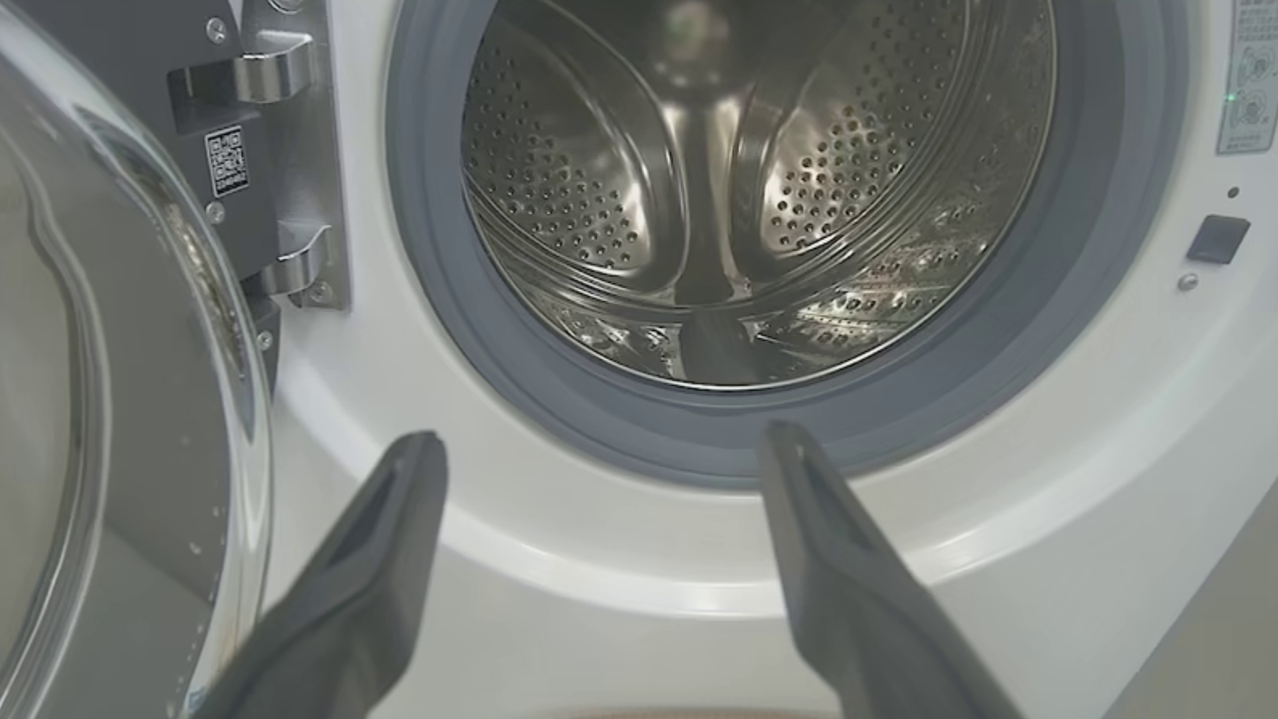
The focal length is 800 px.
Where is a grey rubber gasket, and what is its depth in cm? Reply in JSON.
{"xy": [670, 431], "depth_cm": 41.2}
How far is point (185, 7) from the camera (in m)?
0.229
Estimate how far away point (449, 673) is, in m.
0.452
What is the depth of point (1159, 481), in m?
0.402
